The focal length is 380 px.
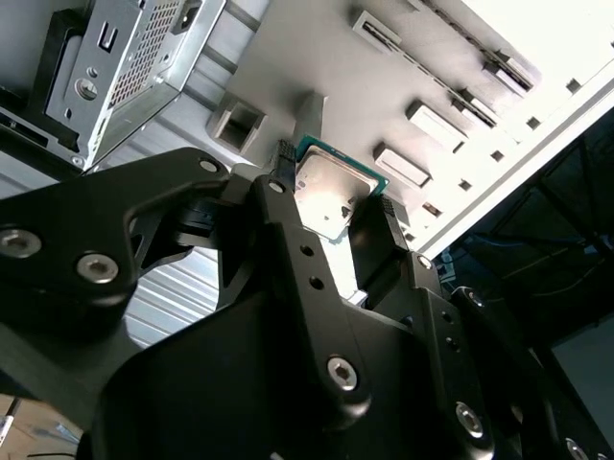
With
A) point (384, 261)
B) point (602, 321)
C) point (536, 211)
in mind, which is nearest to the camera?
point (384, 261)

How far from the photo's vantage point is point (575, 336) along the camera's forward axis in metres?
1.222

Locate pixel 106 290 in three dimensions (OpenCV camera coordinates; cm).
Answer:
(-3.3, 1.0, 6.3)

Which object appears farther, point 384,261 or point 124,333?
point 384,261

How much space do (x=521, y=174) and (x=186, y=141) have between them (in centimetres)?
32.8

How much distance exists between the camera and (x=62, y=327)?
0.200 feet

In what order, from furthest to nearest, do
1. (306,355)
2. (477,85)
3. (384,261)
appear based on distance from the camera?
(477,85), (384,261), (306,355)

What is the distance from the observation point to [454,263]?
4.796 feet

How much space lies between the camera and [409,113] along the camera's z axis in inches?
13.00

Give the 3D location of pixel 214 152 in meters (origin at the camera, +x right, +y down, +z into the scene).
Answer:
(-0.090, -0.074, 0.373)

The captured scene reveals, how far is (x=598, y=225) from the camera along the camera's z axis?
3.360 feet

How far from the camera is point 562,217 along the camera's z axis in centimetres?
131.9

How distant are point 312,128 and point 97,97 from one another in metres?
0.132

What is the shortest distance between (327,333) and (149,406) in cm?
3.2

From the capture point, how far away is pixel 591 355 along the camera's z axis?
116.8 centimetres

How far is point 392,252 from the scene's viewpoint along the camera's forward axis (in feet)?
0.424

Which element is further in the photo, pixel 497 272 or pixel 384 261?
pixel 497 272

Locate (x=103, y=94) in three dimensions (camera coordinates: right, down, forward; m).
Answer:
(-0.091, -0.060, 0.169)

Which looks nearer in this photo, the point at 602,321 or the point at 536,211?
the point at 602,321

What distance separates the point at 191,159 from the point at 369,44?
253 mm

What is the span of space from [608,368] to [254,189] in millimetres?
1431

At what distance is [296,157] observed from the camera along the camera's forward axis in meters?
0.141

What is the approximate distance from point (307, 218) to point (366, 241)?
26 mm
